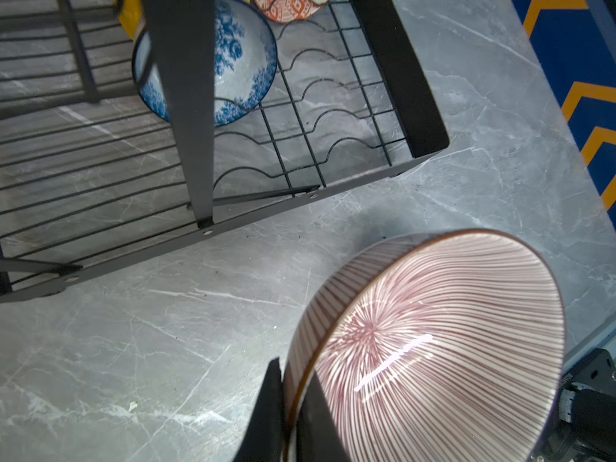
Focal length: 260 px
Between pixel 481,42 and pixel 436,144, the one that lies farther from the camera is pixel 481,42.
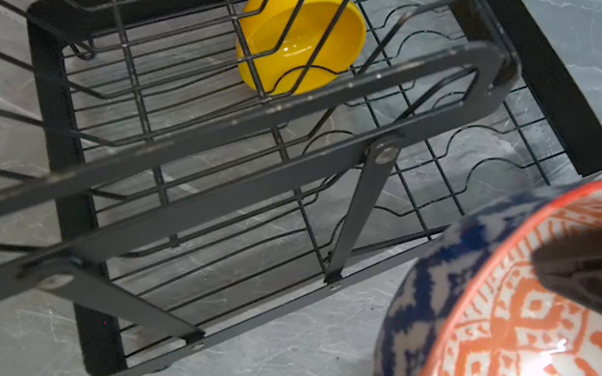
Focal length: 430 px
Between pixel 315,276 and pixel 546,263, the one that lies farther from the camera is pixel 315,276.
